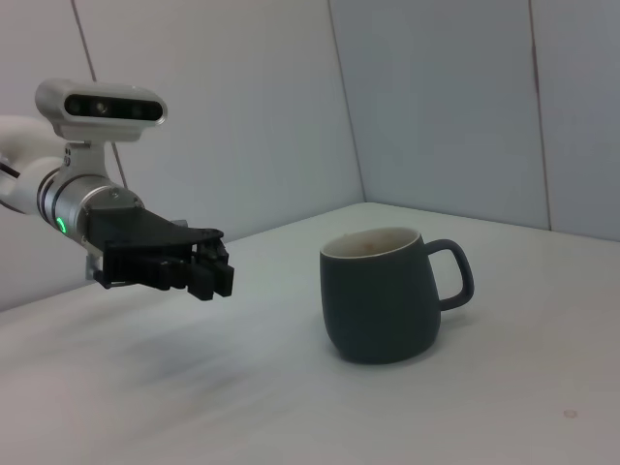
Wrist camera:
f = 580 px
farther-by the point at (x=158, y=313) vs the point at (x=402, y=285) ... 22.2 cm
depth separation the point at (x=274, y=446) to the point at (x=529, y=115) ... 28.6 cm
the point at (x=299, y=105) or the point at (x=33, y=432) nearer camera ... The point at (x=33, y=432)
the point at (x=554, y=147) z-depth ... 64.2 cm
distance between the point at (x=299, y=105) and the point at (x=274, y=446) ... 67.9 cm
